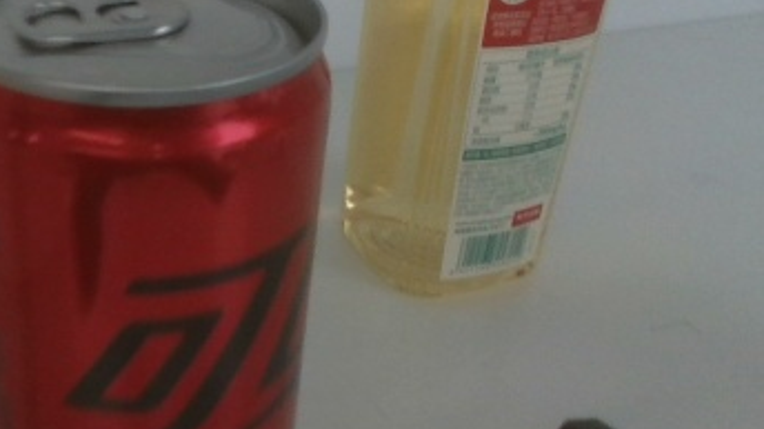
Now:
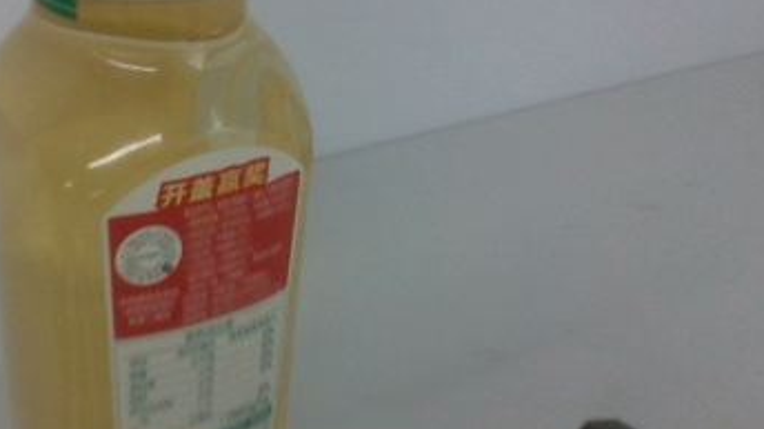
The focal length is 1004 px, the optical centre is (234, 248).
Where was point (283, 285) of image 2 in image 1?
[593, 31]
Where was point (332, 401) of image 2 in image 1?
[572, 195]
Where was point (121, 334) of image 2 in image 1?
[486, 43]
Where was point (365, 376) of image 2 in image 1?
[597, 183]
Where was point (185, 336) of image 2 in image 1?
[527, 53]
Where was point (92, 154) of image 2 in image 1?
out of view
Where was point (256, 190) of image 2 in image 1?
out of view
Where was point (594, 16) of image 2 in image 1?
out of view
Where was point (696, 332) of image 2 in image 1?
out of view
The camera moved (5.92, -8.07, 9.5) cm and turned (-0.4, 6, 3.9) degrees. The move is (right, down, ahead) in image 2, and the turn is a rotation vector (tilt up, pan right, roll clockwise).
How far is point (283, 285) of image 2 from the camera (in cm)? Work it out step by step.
Same point in image 1: (593, 31)
Lens distortion: small
With the camera's turn undone = (593, 31) rotated by (0.4, -6, -3.9) degrees = (464, 11)
Parallax in y = 11 - 285 = -274 px
Pixels from centre = 11 - 248 = -237 px
Depth = (focal length * move down - pixels from centre * move ahead) / parallax = (1004 * (-8.07) - (-237) * 9.5) / (-274) = (-8102.28 - (-2251.5)) / (-274) = -5850.78 / (-274) = 21.4 cm
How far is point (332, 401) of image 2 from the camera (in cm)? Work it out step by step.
Same point in image 1: (572, 195)
Lens distortion: small
With the camera's turn undone = (572, 195) rotated by (0.4, -6, -3.9) degrees = (454, 171)
Parallax in y = 171 - 401 = -230 px
Pixels from centre = 171 - 248 = -77 px
Depth = (focal length * move down - pixels from centre * move ahead) / parallax = (1004 * (-8.07) - (-77) * 9.5) / (-230) = (-8102.28 - (-731.5)) / (-230) = -7370.78 / (-230) = 32.0 cm
